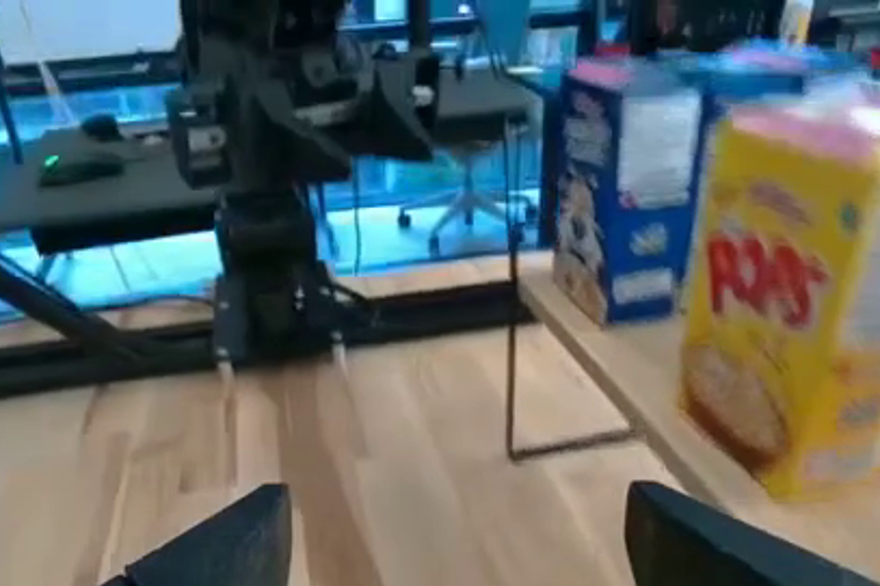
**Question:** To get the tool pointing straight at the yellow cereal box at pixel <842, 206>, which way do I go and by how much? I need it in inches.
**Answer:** right: 4.7 / up: 1.3

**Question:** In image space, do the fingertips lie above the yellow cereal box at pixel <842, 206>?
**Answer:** no

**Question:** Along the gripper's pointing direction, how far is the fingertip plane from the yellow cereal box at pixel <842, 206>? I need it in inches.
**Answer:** 4.6

